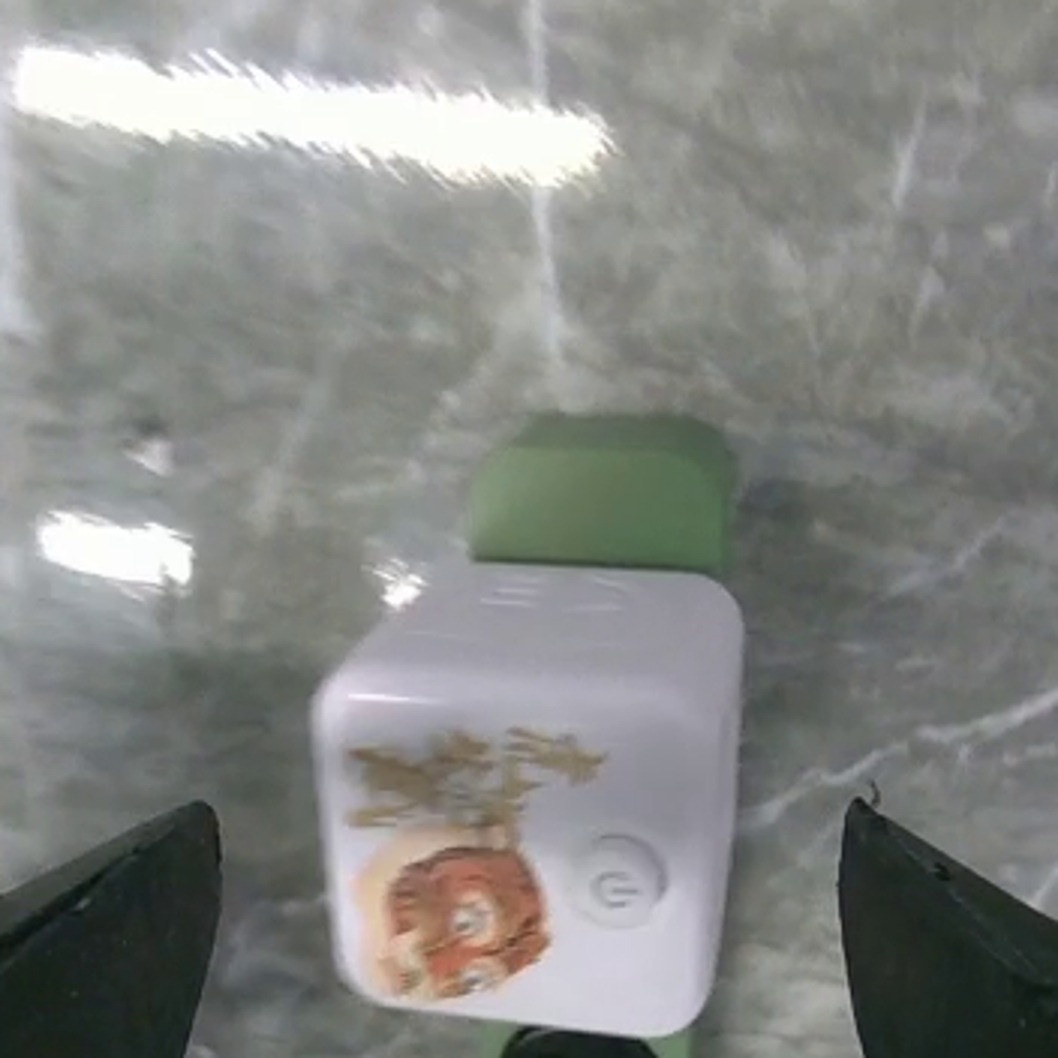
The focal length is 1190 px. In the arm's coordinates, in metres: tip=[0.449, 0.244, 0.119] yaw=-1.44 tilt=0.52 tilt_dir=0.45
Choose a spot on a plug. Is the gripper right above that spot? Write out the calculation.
Plug: at (536, 831)
Going straight down, the gripper lands at: (541, 791)
Error right in the image ~ -0.001 m
Error up in the image ~ -0.006 m
Image right, in the arm's axes = (cos(yaw), sin(yaw)) = (cos(-1.44), sin(-1.44)) = (0.130, -0.991)
Image up, in the arm's axes = (-sin(yaw), cos(yaw)) = (0.991, 0.130)
Move = error right * image right + error up * image up = -0.001 * (0.130, -0.991) + (-0.006) * (0.991, 0.130) = (-0.006, 0.000) m
New position = tip + move = (0.449, 0.244) + (-0.006, 0.000) = (0.443, 0.244) m
Length of the move = sqrt((-0.006)**2 + 0.000**2) = 0.006 m
Lined up (within 0.02 m)? 0.006 < 0.02, so yes
